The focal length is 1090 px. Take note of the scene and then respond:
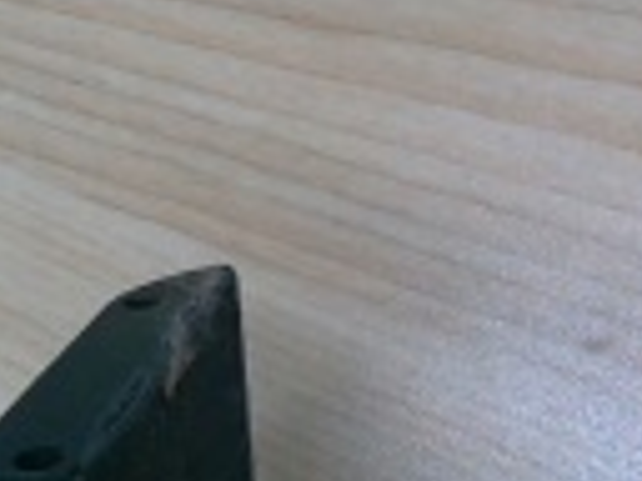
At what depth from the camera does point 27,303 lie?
12.3 cm

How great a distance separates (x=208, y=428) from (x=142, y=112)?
6.1 cm

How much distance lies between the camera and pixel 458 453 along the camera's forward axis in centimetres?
10.7

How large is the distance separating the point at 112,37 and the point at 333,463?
0.06 m

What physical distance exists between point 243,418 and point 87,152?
4.8 centimetres

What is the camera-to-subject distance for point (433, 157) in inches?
4.96

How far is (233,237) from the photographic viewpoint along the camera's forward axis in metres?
0.12

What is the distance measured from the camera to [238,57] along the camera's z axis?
5.42 inches

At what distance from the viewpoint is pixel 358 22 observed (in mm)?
138

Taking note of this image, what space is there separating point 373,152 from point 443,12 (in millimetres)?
23

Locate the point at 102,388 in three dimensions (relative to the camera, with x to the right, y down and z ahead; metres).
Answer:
(-0.014, 0.010, 0.074)

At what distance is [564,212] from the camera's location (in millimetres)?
120

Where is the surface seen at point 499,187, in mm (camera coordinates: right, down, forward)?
(20, -6, 123)

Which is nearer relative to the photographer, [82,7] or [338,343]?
[338,343]

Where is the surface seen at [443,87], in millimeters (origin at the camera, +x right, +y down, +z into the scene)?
(15, -18, 131)

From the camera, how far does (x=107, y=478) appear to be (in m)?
0.07

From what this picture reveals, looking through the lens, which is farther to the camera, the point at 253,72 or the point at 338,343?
the point at 253,72

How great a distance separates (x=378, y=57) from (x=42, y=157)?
1.61 inches

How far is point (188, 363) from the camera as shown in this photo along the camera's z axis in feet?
0.26

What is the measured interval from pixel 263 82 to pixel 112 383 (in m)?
0.07

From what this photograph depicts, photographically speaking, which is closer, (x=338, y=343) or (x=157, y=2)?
(x=338, y=343)
